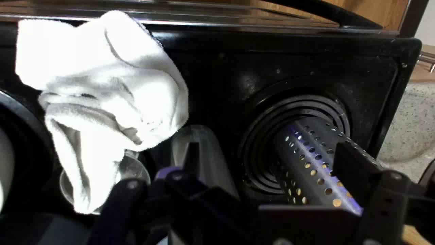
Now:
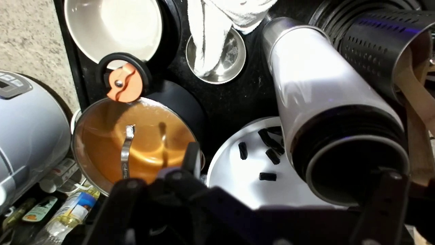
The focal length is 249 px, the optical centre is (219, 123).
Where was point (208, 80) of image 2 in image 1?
hidden
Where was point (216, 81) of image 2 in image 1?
hidden
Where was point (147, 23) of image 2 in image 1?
out of view
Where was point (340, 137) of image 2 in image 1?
moved
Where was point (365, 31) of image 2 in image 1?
[292, 160]
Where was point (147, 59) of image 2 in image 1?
out of view
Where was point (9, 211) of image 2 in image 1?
out of view
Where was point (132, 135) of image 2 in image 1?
out of view
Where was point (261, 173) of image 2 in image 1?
out of view
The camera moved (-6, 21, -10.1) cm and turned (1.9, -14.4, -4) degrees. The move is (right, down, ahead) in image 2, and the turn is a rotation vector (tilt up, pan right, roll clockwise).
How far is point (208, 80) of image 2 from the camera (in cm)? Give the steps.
In image 1: hidden, so can't triangulate
Depth ≈ 47.9 cm
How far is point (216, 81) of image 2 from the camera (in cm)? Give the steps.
In image 1: hidden, so can't triangulate
Depth ≈ 48.3 cm
